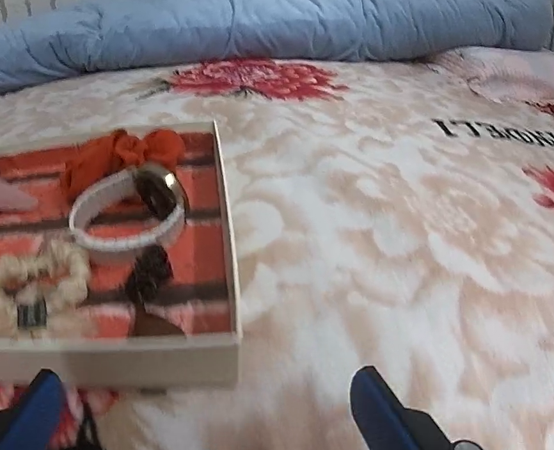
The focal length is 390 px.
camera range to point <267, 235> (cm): 25
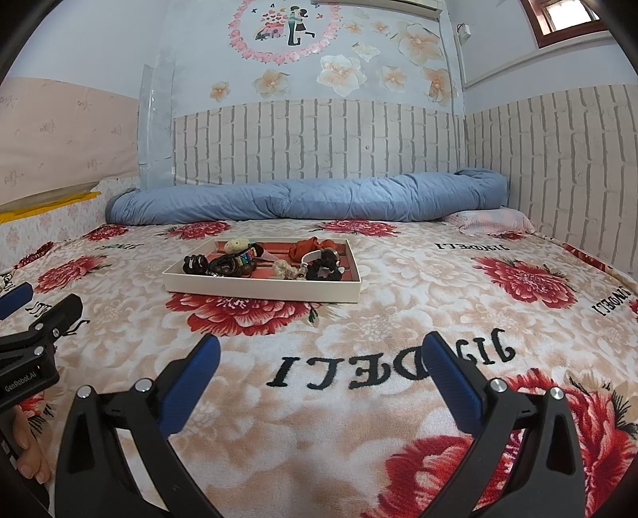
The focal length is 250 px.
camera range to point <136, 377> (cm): 18
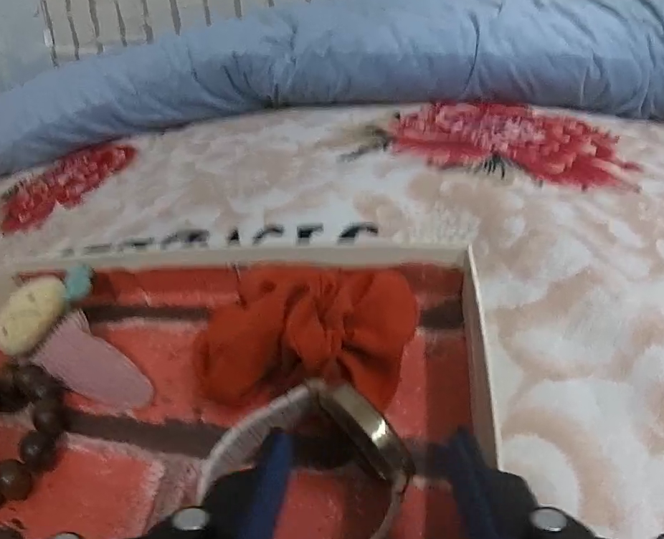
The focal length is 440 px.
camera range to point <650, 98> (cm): 44
